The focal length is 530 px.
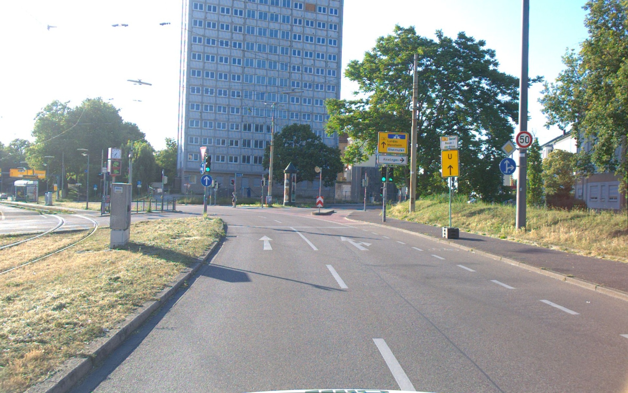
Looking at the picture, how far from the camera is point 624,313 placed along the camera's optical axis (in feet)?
23.7

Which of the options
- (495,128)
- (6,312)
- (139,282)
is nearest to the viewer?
(6,312)

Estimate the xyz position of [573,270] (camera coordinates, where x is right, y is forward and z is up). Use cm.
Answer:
(511, 1062, -148)

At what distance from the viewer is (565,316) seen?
7021mm

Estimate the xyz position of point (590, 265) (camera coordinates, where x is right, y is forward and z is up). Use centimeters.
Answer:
(585, 1139, -149)

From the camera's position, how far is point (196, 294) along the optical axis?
8.01 metres

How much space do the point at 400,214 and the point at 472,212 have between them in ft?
30.7

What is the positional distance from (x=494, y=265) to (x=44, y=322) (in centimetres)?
936

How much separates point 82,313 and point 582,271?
30.0ft

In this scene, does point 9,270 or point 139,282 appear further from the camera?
point 9,270

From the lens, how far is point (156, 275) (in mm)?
9050

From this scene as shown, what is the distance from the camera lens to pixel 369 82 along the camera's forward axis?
176ft

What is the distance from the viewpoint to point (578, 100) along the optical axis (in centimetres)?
2489

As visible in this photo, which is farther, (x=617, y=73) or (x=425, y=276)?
(x=617, y=73)

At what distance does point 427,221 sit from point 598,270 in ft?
56.2

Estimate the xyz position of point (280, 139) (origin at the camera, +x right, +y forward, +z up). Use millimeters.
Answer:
(-5832, 79807, 7761)

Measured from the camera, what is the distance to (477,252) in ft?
47.8

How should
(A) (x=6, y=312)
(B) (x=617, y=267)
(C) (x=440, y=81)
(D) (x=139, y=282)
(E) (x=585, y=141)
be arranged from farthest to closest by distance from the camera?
1. (C) (x=440, y=81)
2. (E) (x=585, y=141)
3. (B) (x=617, y=267)
4. (D) (x=139, y=282)
5. (A) (x=6, y=312)

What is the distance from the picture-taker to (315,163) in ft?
257

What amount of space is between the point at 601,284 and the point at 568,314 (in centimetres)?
243

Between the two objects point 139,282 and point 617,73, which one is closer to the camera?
point 139,282

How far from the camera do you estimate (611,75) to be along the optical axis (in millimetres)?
22355

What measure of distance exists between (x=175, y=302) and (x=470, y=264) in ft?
23.9
